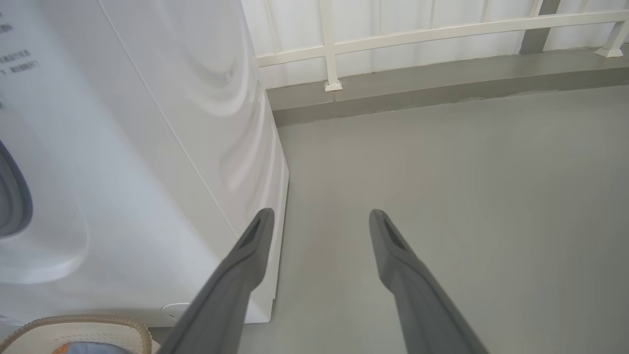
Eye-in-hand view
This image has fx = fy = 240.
<question>whats closer to the camera the point at 291,91 or the point at 530,242</question>
<answer>point at 530,242</answer>
<question>whats closer to the camera the point at 206,44 or the point at 406,47</question>
<answer>point at 206,44</answer>
<question>whats closer to the camera the point at 483,157 or the point at 335,132</question>
<answer>point at 483,157</answer>
<question>Compute the depth of the point at 161,234 in camera coordinates. (in centimeters) Leave out the unit.</question>
<answer>23.6</answer>
<question>Please compute the straight-line distance between the point at 530,242 and the point at 483,157. (in centimeters) Leave out the unit.</question>
<answer>27.0</answer>
<question>what's the real distance the point at 161,234 to the point at 406,47
(in centimeters) Leave out the unit.</question>
<answer>109.1</answer>
